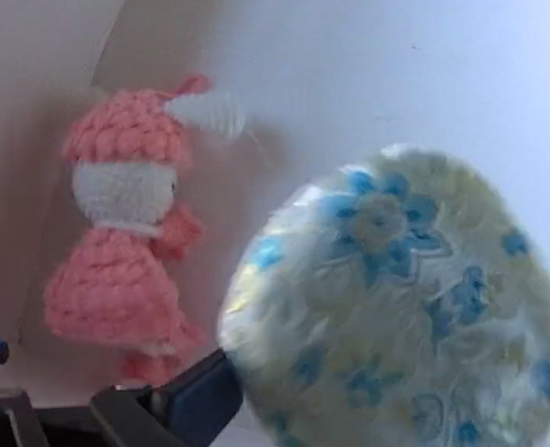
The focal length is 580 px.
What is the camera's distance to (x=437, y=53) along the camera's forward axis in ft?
0.806

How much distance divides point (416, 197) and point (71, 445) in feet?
0.257

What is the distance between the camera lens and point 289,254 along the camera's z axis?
0.114 meters

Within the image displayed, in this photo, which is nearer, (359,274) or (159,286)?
(359,274)

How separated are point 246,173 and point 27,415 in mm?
178

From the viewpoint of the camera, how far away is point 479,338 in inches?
4.39

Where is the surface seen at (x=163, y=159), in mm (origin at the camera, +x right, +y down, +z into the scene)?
(-43, -24, 220)

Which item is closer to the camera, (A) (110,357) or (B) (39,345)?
(A) (110,357)

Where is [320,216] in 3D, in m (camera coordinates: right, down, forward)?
(0.009, -0.001, 0.113)

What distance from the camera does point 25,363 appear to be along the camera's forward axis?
0.256 metres

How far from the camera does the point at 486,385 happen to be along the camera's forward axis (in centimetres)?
11.2

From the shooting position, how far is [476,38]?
0.799ft

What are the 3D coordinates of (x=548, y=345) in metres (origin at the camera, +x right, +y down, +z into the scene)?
(0.057, 0.026, 0.110)

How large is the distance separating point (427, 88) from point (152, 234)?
5.19 inches

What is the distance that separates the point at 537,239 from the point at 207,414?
0.167 meters

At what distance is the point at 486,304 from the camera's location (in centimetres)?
11.1

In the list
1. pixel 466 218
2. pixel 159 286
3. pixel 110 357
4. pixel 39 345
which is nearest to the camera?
pixel 466 218

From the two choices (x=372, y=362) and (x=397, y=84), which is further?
(x=397, y=84)

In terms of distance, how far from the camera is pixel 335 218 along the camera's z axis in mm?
112

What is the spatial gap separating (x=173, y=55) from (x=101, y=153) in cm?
7.4

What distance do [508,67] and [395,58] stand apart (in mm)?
52

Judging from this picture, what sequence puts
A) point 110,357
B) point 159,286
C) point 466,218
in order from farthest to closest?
1. point 110,357
2. point 159,286
3. point 466,218

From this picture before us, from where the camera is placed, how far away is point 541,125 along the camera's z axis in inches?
9.05
